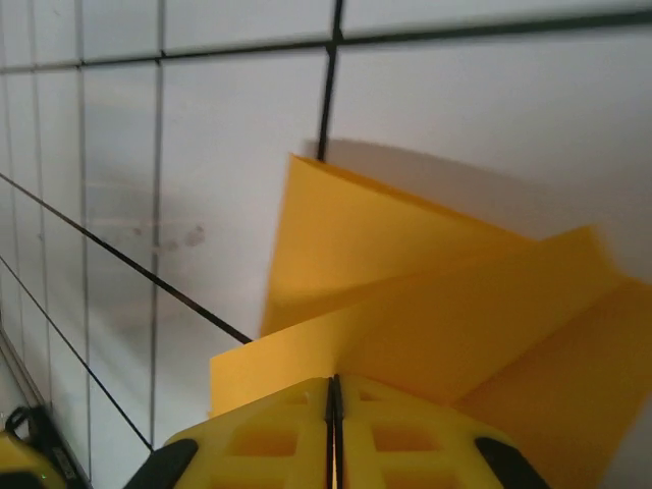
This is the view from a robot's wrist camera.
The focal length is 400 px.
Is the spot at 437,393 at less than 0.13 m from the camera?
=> Yes
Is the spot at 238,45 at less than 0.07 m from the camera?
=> No
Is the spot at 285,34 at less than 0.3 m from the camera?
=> Yes
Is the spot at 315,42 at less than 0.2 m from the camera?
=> Yes
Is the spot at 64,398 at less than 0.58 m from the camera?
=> Yes
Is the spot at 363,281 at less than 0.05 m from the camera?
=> No
